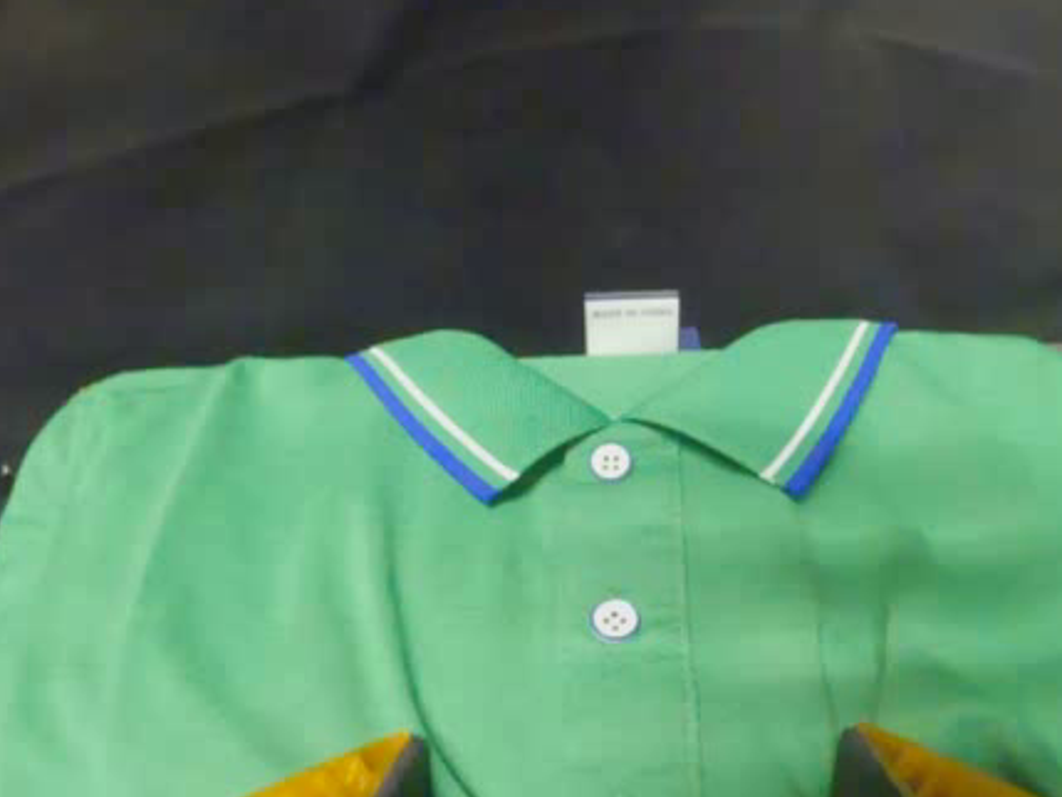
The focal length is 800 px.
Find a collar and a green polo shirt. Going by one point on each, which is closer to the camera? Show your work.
Collar: pixel (771, 397), depth ≈ 18.2 cm
Green polo shirt: pixel (615, 570), depth ≈ 15.4 cm
Compare the depths: 15.4 < 18.2
Closer to the camera: green polo shirt
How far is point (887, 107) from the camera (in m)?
0.511
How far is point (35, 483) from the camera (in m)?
0.176
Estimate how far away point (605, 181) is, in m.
0.571
